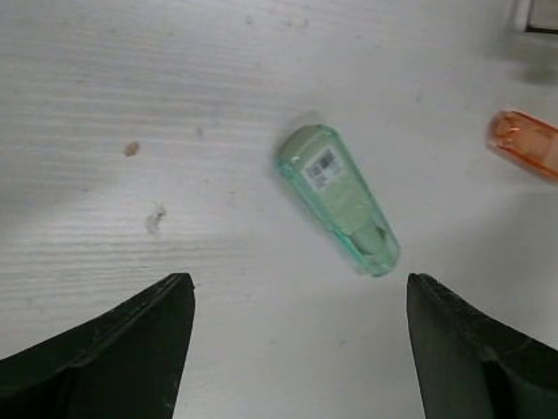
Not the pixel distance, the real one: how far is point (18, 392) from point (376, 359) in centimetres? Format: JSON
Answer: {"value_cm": 23.4}
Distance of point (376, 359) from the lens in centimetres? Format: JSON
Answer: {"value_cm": 27.9}
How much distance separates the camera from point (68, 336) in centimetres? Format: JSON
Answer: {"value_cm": 10.0}
